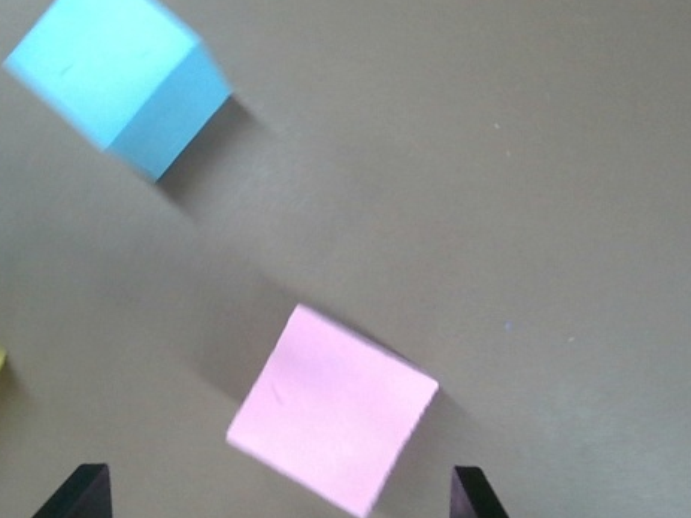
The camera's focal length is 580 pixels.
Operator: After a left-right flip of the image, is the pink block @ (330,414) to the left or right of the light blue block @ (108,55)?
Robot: left
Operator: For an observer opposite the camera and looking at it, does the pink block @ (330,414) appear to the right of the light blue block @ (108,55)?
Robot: no
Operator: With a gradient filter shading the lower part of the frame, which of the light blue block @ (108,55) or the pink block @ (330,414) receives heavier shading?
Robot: the pink block
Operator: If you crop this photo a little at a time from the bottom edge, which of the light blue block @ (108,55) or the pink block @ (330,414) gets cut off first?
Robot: the pink block
